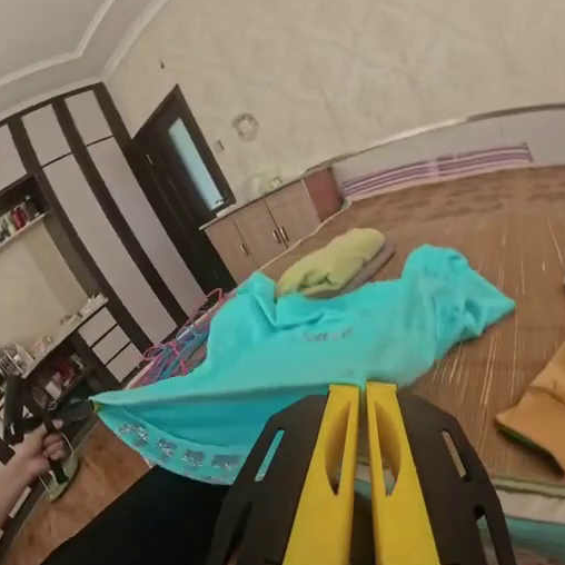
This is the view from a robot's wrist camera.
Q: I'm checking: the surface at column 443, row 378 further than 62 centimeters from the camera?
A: no
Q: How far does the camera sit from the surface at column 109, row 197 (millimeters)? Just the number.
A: 3032
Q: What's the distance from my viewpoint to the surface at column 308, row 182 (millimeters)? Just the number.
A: 1984
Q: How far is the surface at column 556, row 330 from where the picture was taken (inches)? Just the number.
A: 12.7
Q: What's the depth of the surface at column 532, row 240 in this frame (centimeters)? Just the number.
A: 60.6
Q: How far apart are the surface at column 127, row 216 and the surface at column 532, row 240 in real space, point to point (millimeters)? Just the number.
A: 3370
